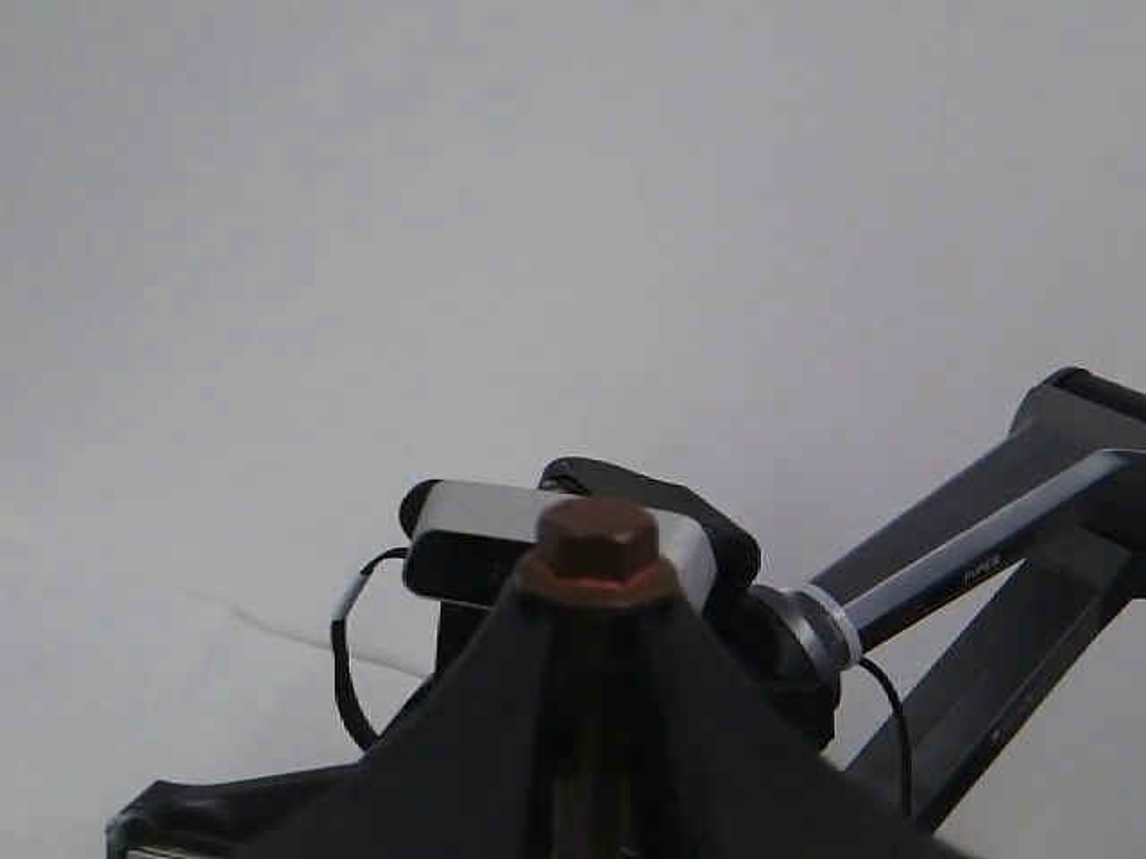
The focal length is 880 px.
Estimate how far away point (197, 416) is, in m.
0.64
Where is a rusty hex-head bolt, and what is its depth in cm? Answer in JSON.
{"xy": [595, 559], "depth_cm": 10.2}
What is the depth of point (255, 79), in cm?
56.4
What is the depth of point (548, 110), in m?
0.56
